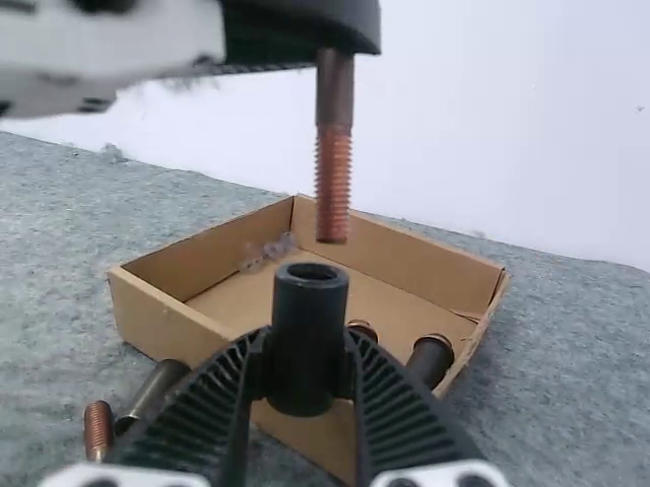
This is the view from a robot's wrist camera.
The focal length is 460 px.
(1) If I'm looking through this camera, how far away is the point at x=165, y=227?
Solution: 15.9 inches
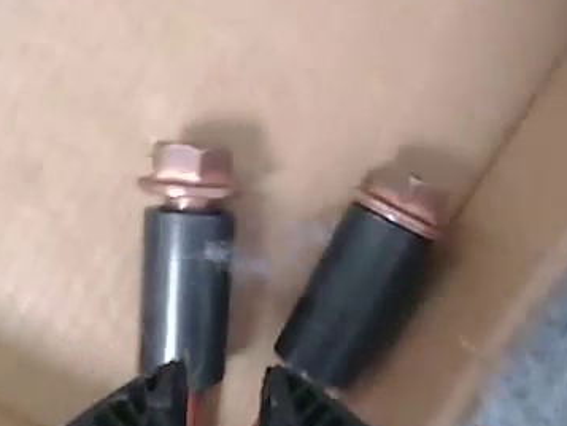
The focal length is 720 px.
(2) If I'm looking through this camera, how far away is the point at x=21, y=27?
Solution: 6.3 inches
